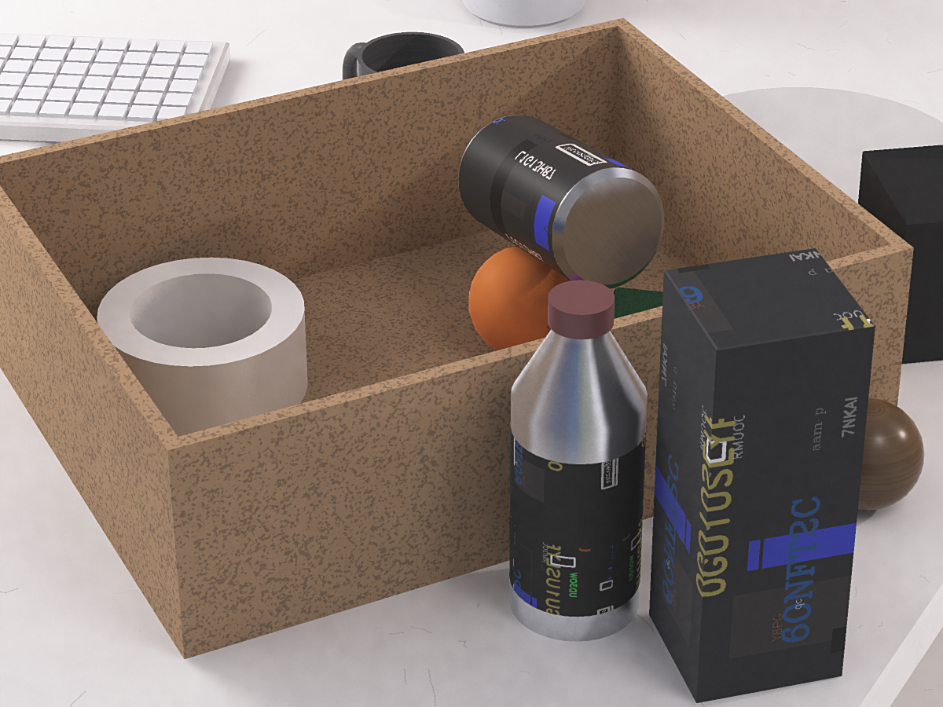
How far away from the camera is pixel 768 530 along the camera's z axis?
3.806 feet

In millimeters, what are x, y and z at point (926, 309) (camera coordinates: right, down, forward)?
(248, -24, 1428)

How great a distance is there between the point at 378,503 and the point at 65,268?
298 mm

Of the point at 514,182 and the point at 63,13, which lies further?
the point at 63,13

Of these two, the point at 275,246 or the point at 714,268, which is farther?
the point at 275,246

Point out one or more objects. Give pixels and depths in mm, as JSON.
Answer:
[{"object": "box", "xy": [757, 470], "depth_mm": 1140}]

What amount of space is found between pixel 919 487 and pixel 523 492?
24.7cm

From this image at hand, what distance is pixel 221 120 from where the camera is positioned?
1443 mm

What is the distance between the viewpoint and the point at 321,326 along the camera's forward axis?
1476 millimetres

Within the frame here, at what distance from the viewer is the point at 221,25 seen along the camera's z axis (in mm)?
1812

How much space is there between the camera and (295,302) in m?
1.41

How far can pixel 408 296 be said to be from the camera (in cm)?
150.2

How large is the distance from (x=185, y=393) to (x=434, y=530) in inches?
6.93

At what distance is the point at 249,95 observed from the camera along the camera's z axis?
172.3cm

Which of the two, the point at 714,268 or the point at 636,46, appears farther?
the point at 636,46

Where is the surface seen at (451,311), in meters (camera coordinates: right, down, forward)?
(-0.011, -0.024, 1.489)

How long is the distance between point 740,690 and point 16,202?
484mm

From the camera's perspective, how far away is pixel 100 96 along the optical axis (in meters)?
1.69
